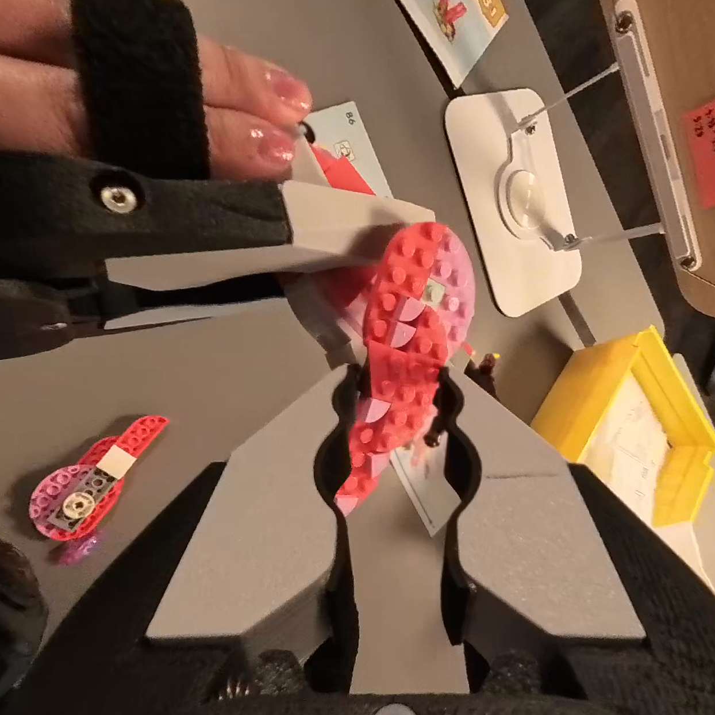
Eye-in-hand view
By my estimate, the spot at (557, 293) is 55.1 cm from the camera.
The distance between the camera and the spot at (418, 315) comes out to 14.2 cm.
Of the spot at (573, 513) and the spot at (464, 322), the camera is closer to the spot at (573, 513).
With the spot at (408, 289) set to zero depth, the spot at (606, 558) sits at -7.3 cm.
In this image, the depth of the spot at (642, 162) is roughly 190.5 cm.
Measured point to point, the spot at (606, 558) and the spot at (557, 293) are 53.6 cm apart.
